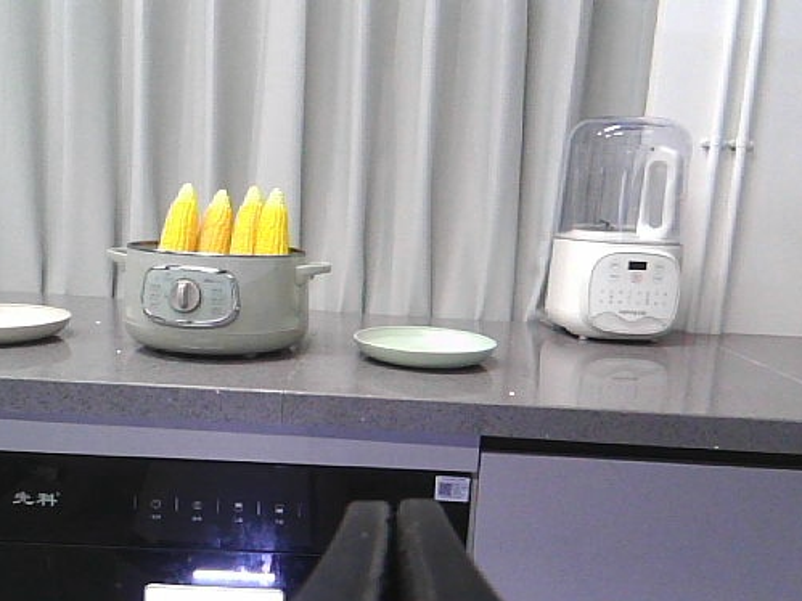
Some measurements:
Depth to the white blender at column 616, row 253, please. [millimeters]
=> 1283 millimeters
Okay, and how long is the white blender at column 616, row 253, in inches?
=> 14 inches
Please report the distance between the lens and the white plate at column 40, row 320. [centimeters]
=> 114 centimeters
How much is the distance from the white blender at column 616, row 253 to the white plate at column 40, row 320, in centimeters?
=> 88 centimeters
